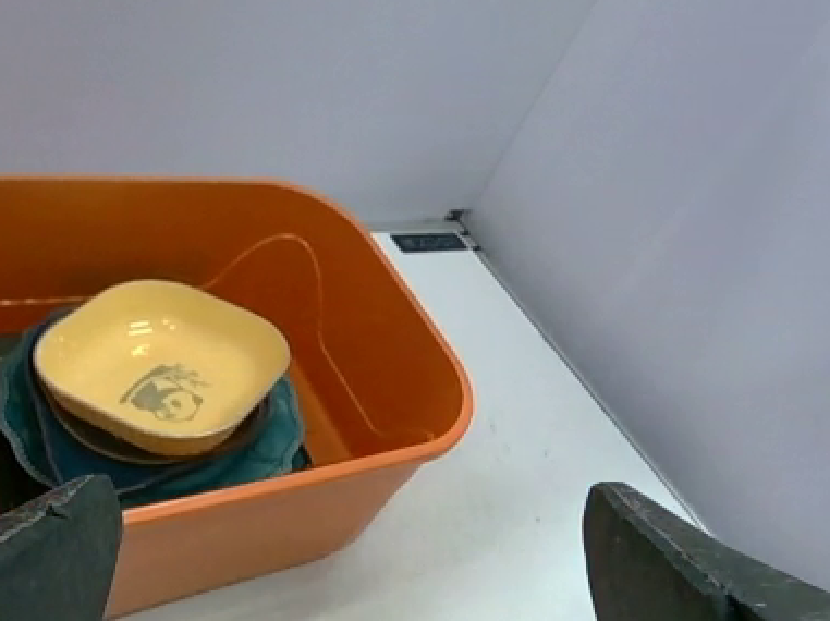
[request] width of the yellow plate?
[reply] 13.7 centimetres
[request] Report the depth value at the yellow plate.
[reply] 59.2 centimetres
